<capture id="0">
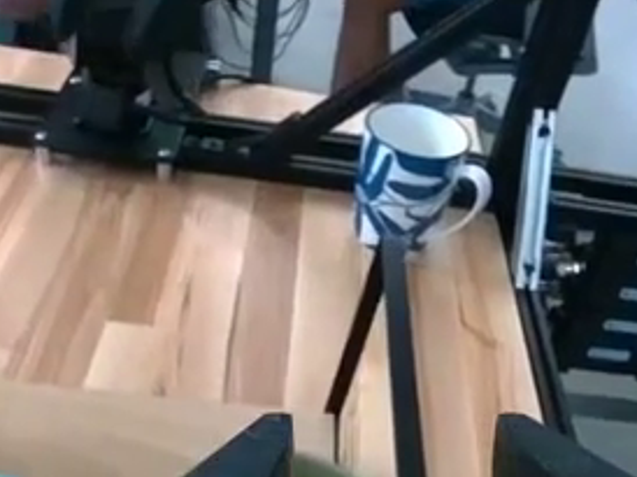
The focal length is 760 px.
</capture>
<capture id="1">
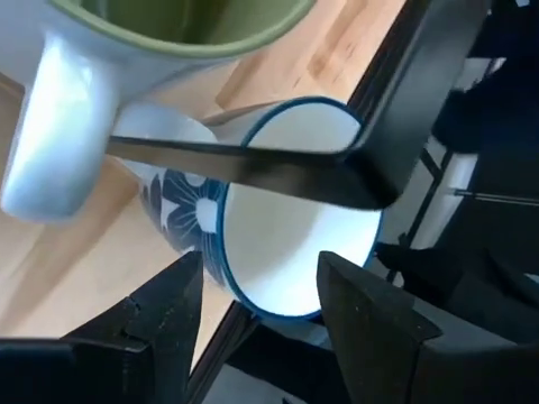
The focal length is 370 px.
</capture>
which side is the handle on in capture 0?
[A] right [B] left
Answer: A
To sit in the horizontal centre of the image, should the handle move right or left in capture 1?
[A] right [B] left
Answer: A
